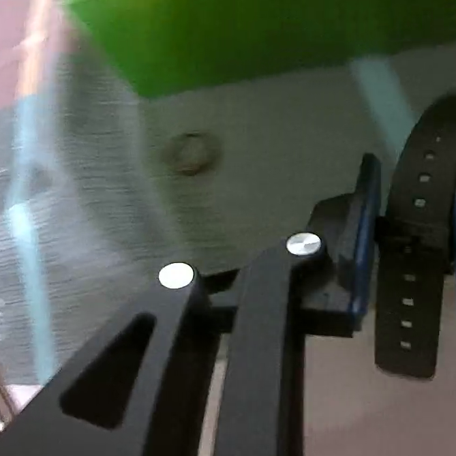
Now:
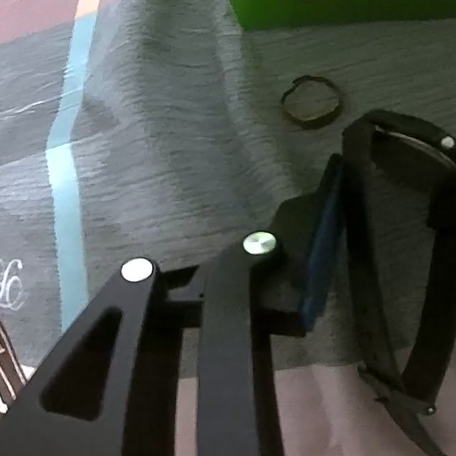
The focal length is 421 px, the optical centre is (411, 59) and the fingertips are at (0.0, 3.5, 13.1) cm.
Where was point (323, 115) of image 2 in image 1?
[199, 164]
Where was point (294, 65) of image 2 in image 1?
[181, 123]
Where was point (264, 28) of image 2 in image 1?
[158, 95]
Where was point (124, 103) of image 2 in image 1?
[58, 167]
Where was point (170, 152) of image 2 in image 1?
[93, 203]
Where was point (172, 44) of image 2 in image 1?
[89, 116]
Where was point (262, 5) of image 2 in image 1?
[153, 79]
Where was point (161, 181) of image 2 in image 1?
[88, 226]
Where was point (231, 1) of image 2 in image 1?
[128, 79]
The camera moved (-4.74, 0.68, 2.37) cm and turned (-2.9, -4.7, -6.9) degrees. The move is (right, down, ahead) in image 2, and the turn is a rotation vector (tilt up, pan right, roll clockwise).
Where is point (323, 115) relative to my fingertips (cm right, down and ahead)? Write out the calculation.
Match in image 1: (199, 164)
Lens distortion: too large to triangulate
Depth by eye ≈ 13.6 cm
Right of the camera = (x - centre x) * depth / focal length = (323 - 411) * 13.6 / 421 = -2.8 cm
Down from the camera = (y - centre y) * depth / focal length = (115 - 59) * 13.6 / 421 = 1.8 cm
From the fingertips = (right, down, depth) - fingertips = (-2.8, 1.8, 13.6) - (0.0, 3.5, 13.1) = (-2.8, -1.7, 0.5) cm
Between the fingers? maybe
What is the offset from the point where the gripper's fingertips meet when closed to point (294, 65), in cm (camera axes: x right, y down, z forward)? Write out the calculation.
Match in image 1: (181, 123)
Lens distortion: too large to triangulate
Depth by eye ≈ 14.8 cm
Right of the camera = (x - centre x) * depth / focal length = (294 - 411) * 14.8 / 421 = -4.1 cm
Down from the camera = (y - centre y) * depth / focal length = (65 - 59) * 14.8 / 421 = 0.2 cm
From the fingertips = (right, down, depth) - fingertips = (-4.1, 0.2, 14.8) - (0.0, 3.5, 13.1) = (-4.1, -3.3, 1.7) cm
Between the fingers? no
